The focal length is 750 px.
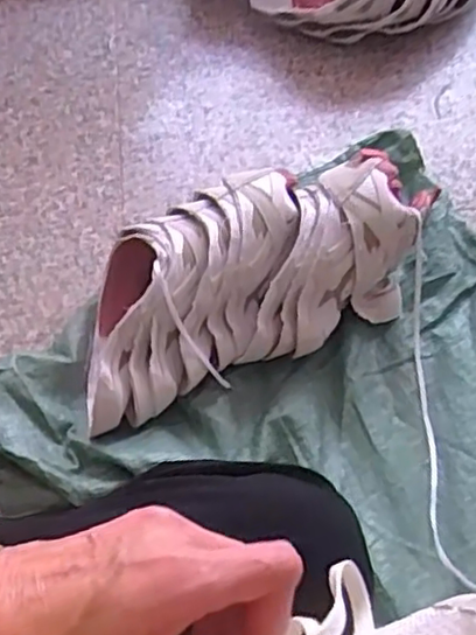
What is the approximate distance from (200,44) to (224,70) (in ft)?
0.30

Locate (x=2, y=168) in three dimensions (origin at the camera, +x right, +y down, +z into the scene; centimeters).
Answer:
(-35.3, -22.3, 112.5)

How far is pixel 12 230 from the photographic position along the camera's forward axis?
1.04 meters

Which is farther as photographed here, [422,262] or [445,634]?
[422,262]

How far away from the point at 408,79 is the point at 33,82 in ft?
2.08

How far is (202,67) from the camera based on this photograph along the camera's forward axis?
1.30 metres

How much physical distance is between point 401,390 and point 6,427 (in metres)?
0.46

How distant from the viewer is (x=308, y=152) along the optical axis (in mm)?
1178

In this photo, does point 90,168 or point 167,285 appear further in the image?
point 90,168

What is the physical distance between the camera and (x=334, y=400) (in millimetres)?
871

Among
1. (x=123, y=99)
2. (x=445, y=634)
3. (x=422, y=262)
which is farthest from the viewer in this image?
(x=123, y=99)

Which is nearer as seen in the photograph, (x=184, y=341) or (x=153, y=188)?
(x=184, y=341)

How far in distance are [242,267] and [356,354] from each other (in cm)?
18.5

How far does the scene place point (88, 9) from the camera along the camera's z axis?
4.695 feet

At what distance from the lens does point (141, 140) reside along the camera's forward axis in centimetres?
117.2

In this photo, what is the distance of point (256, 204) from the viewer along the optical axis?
866 mm

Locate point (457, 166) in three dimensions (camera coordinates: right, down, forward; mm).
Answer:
(334, -229, 1168)

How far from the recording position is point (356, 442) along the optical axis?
0.85 m

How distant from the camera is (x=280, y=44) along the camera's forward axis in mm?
1346

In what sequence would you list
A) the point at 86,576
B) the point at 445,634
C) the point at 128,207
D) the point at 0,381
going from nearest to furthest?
1. the point at 86,576
2. the point at 445,634
3. the point at 0,381
4. the point at 128,207

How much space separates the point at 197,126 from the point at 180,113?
4.0 centimetres

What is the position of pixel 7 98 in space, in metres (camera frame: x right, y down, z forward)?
(-0.383, -0.363, 1.253)

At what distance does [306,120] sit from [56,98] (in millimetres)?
417
